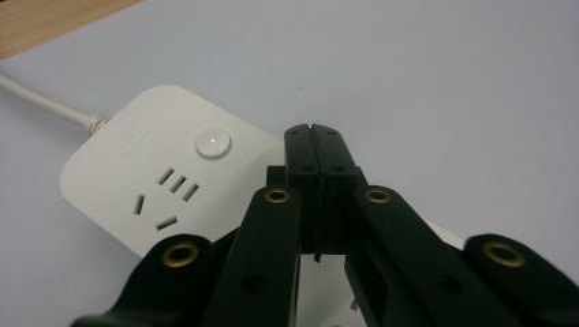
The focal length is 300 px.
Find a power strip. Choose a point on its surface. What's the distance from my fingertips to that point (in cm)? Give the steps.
Where the fingertips would meet: pixel (316, 168), depth: about 11.2 cm
Power strip: pixel (163, 176), depth: about 11.7 cm
Ahead = object depth - fingertip depth = 11.7 - 11.2 = 0.5 cm
Right of the fingertips: about -6.0 cm
Down from the fingertips: about 0.3 cm
Straight-line distance = sqrt(ahead^2 + right^2 + down^2) = sqrt(0.5^2 + (-6.0)^2 + 0.3^2) = 6.0 cm
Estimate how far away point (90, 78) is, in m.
0.184
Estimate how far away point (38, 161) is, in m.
0.156
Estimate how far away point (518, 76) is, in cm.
19.0
